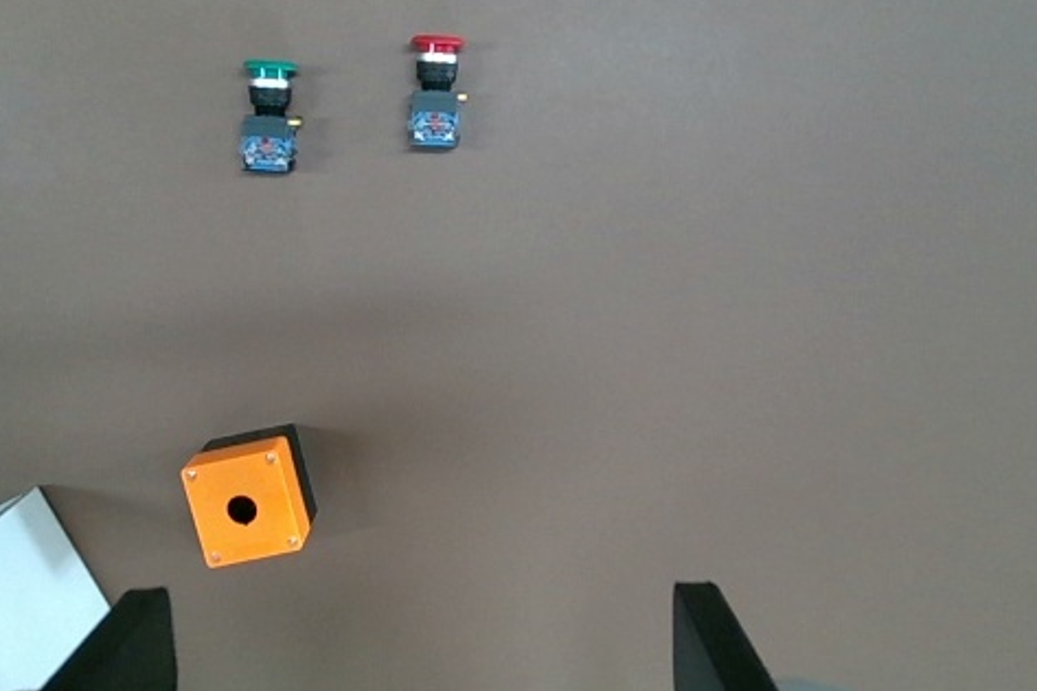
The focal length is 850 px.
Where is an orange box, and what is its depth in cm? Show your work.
Pixel: (248, 494)
Opposite edges: (192, 511), (307, 482)
Size in the image = √((307 − 192)² + (511 − 482)²) = 119 px
Actual size ≈ 8.4 cm
Depth = focal length × actual size / size in the image = 850 × 8.4 / 119 = 60.0 cm
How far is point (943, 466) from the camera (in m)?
0.675
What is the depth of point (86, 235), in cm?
64.2
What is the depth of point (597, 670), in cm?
70.3
